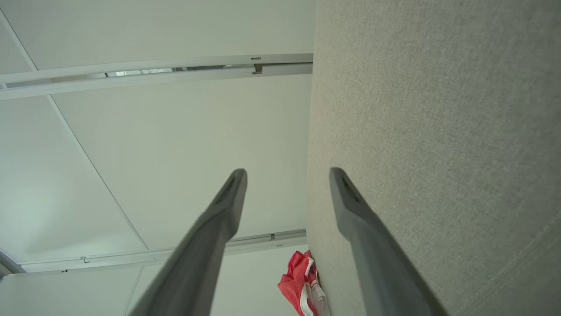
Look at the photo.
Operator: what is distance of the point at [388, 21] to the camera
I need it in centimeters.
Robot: Roughly 19.4 centimeters
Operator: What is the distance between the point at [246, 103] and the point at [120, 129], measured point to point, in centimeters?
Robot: Roughly 52.4 centimeters
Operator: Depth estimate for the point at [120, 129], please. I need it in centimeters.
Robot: Roughly 86.7 centimeters
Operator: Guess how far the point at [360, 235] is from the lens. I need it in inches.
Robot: Roughly 3.0 inches
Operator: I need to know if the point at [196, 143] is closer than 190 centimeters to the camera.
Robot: Yes
